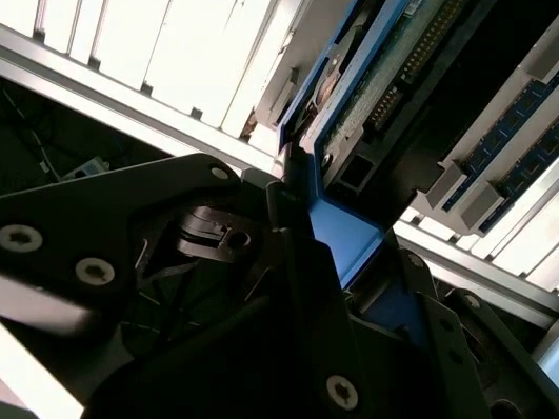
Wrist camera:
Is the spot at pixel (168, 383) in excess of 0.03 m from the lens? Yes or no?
Yes
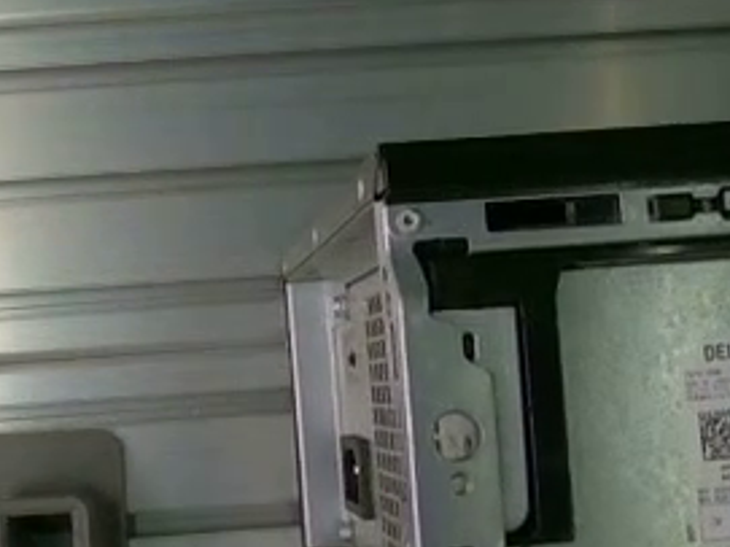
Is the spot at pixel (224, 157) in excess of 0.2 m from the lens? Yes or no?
Yes
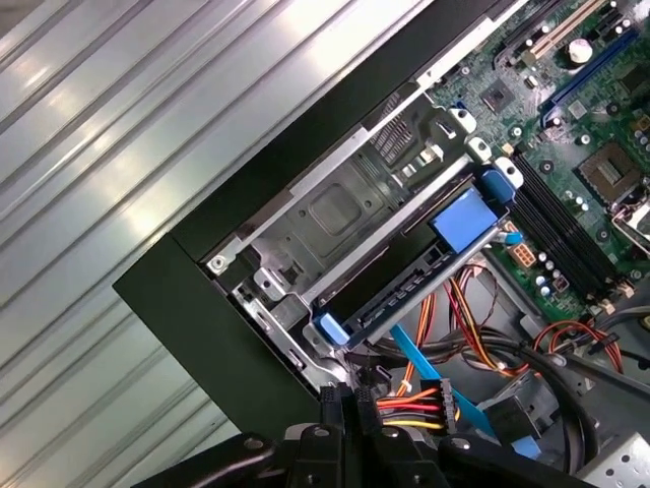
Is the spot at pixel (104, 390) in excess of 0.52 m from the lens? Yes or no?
No
